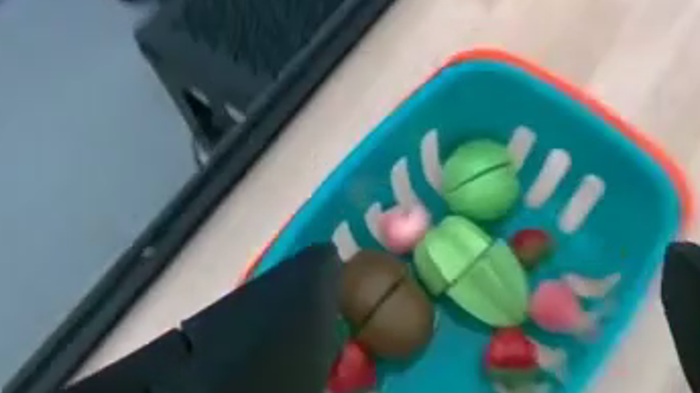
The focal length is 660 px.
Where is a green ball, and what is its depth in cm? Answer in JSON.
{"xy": [479, 176], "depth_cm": 39.4}
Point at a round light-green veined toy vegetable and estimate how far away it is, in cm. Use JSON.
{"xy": [467, 261], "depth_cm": 36.4}
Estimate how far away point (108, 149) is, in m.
1.348
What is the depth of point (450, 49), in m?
0.477
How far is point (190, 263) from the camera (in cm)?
40.0
